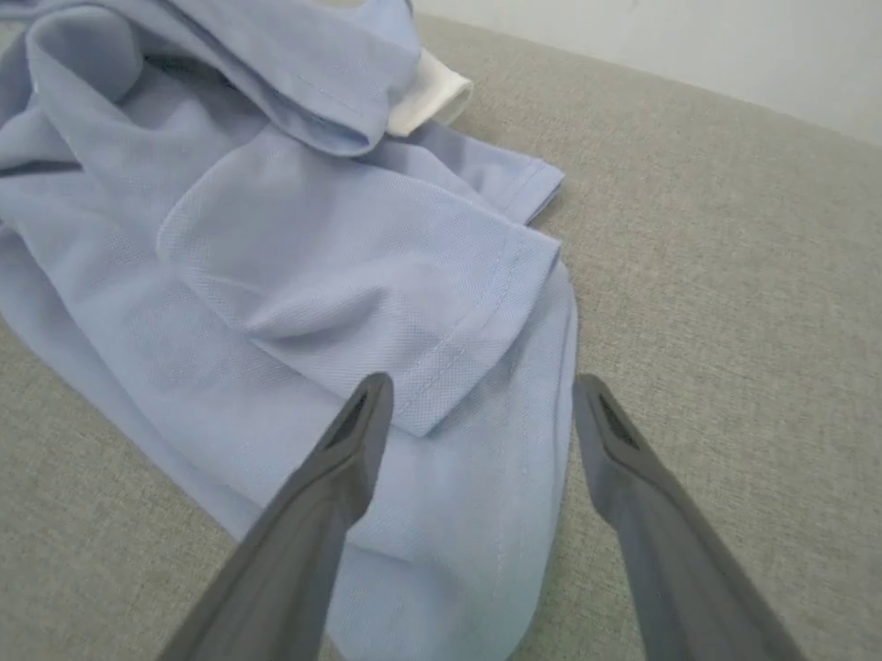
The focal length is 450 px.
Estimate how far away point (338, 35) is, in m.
0.170
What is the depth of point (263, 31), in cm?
15.6
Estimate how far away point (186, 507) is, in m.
0.146
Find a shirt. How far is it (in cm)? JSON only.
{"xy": [293, 266], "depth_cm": 15.5}
